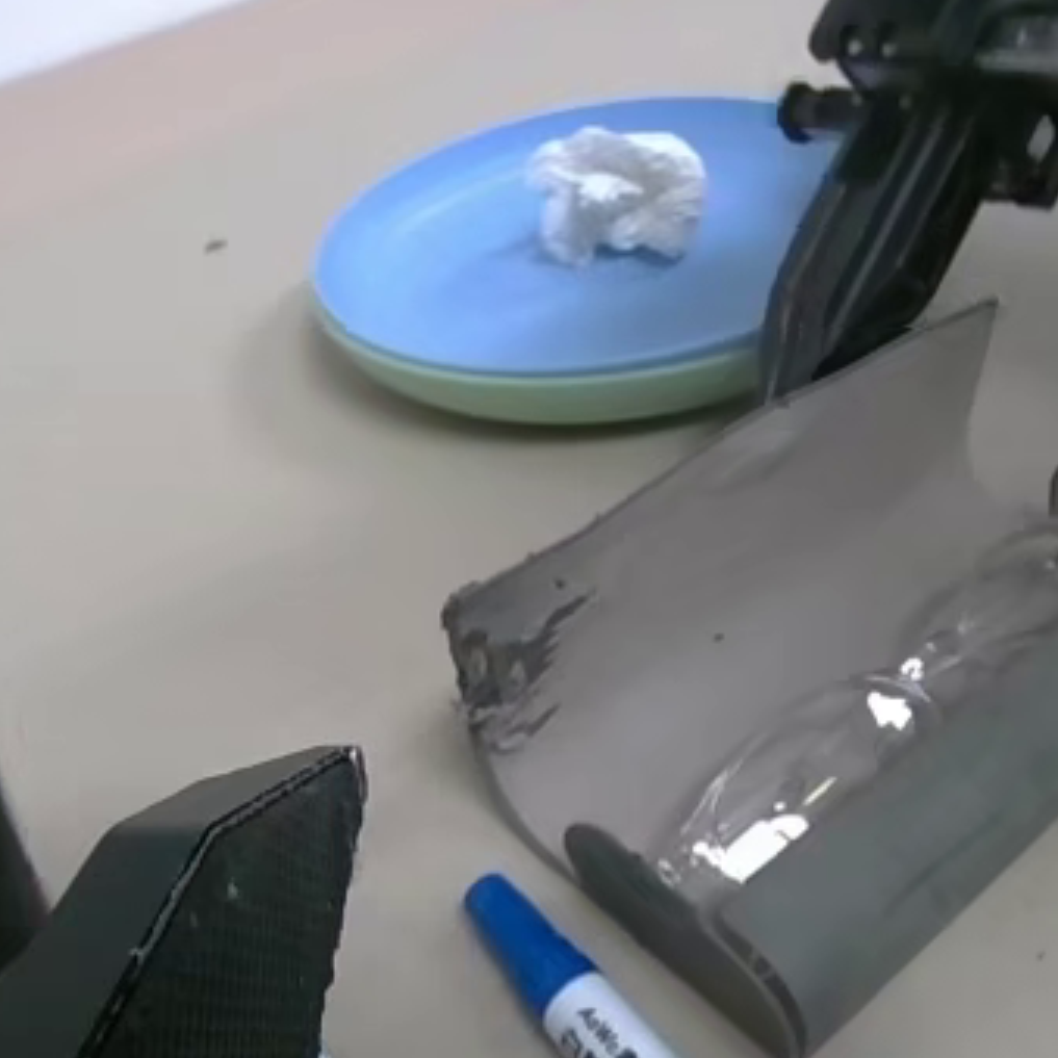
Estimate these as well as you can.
(1) In image coordinates, is the light blue plate @ x=438, y=279 located right or left of the white tissue?
Solution: left
(2) Quick check: is the white tissue less than 3 in wide?
Solution: yep
